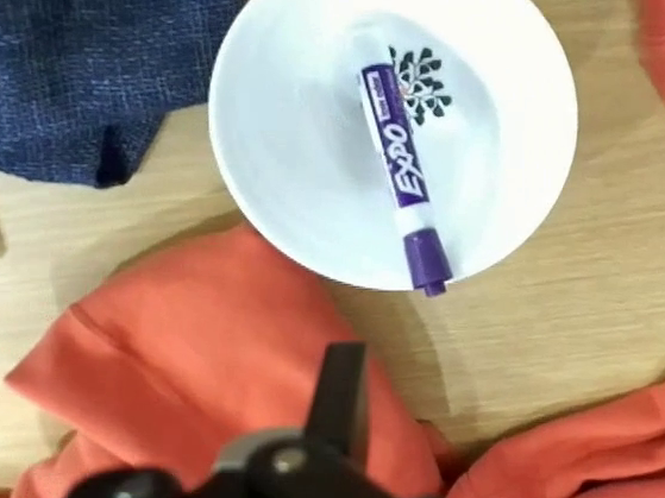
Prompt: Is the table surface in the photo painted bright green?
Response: No, it's light wood-coloured.

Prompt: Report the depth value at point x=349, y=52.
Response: The camera is 40.1 centimeters from point x=349, y=52.

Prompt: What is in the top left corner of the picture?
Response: Dark blue fabric

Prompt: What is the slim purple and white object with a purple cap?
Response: It is an Expo marker.

